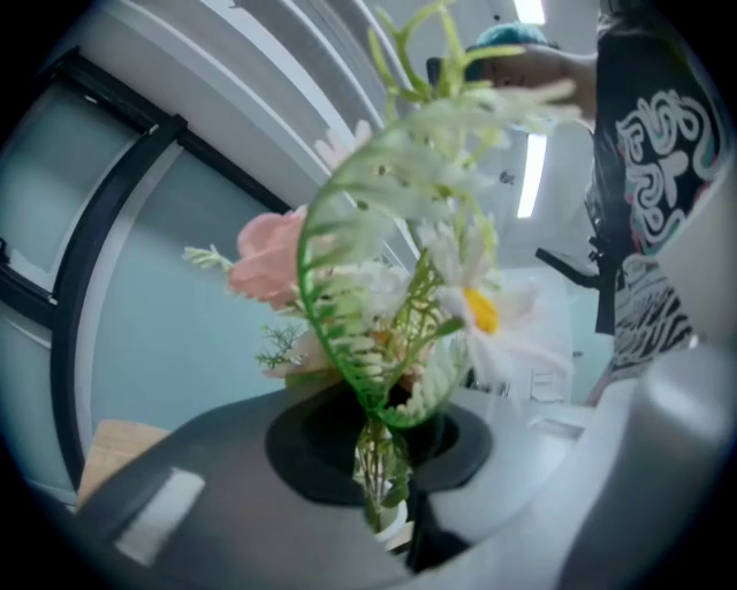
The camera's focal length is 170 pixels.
Query: Distance of the point at 271,318 from the lens?
1: 1972 mm
2: 4200 mm
3: 925 mm
Result: 3: 925 mm
Query: Distance of the point at 228,220 from the lens?
1: 711 mm
2: 1247 mm
3: 405 mm
Result: 1: 711 mm
Query: Distance of the point at 241,358 from the lens?
1: 444 mm
2: 746 mm
Result: 2: 746 mm
Query: Distance of the point at 222,213 from the lens?
1: 682 mm
2: 319 mm
3: 149 mm
Result: 1: 682 mm
Query: Distance of the point at 503,246 from the lens?
1: 4431 mm
2: 7296 mm
3: 1635 mm
4: 2691 mm
Result: 4: 2691 mm
Query: Distance of the point at 251,209 from the lens?
1: 1242 mm
2: 817 mm
Result: 2: 817 mm
Query: Any idea how far the point at 228,220 is from the point at 251,209?
1: 158 mm
2: 281 mm
Result: 1: 158 mm
